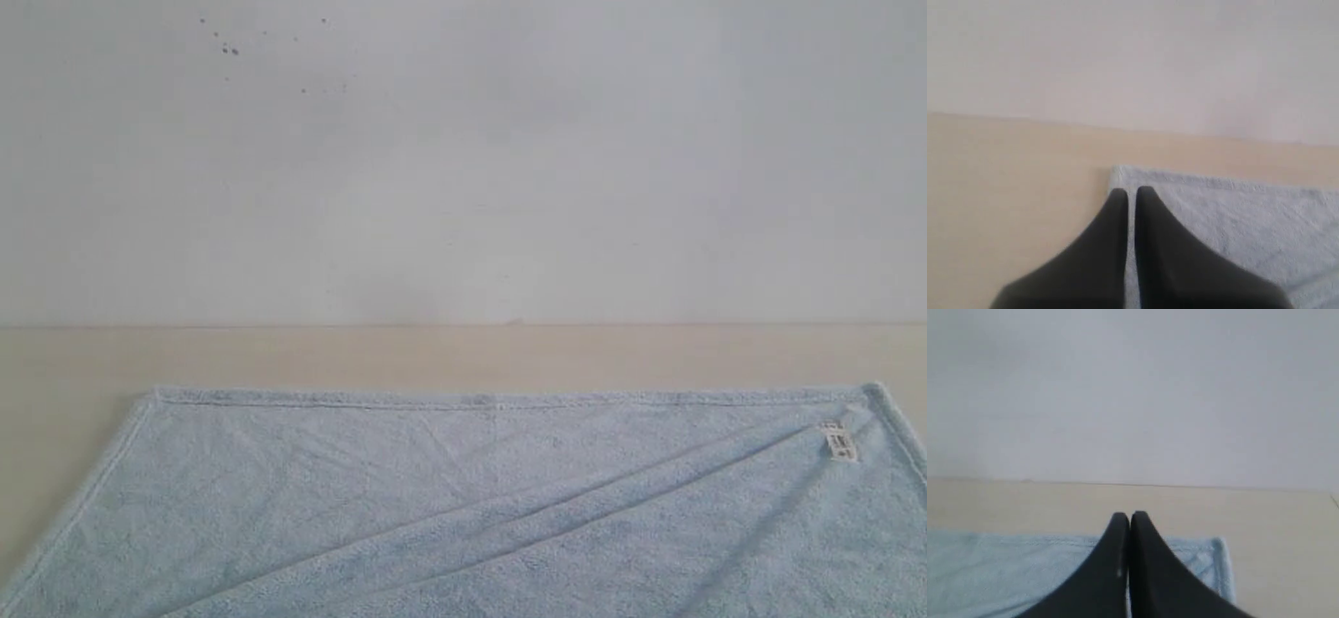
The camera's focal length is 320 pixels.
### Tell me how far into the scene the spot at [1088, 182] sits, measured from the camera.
approximately 52.6 cm

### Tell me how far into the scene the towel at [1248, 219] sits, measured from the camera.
approximately 48.7 cm

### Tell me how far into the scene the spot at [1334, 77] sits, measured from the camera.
approximately 59.0 cm

